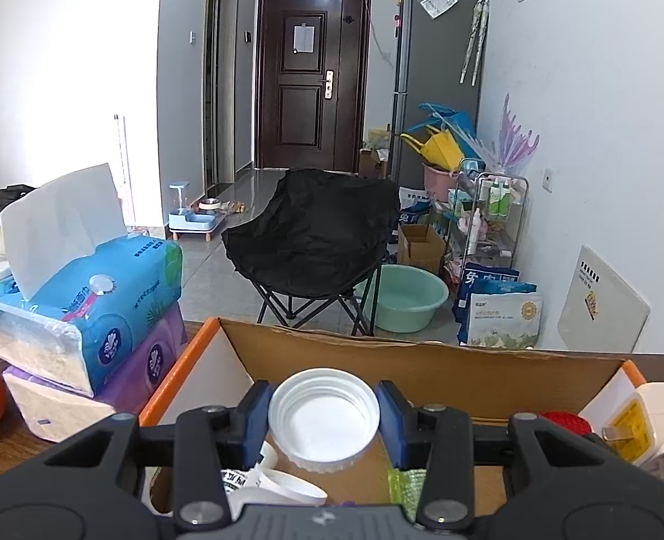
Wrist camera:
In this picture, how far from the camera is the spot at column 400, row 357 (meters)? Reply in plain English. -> The range from the camera to the spot at column 400, row 357 is 0.288 meters.
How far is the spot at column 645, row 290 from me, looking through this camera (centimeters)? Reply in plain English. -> Measured from the camera, the spot at column 645, row 290 is 86.8 centimeters away.
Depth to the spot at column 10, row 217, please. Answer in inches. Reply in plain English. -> The distance from the camera to the spot at column 10, row 217 is 7.2 inches.
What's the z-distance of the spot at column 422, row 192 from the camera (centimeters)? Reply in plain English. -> The spot at column 422, row 192 appears at a camera distance of 264.4 centimeters.
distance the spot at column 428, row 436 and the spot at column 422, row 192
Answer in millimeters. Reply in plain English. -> Measured point to point, the spot at column 428, row 436 and the spot at column 422, row 192 are 2667 millimeters apart.
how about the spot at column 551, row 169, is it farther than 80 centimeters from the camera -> Yes.
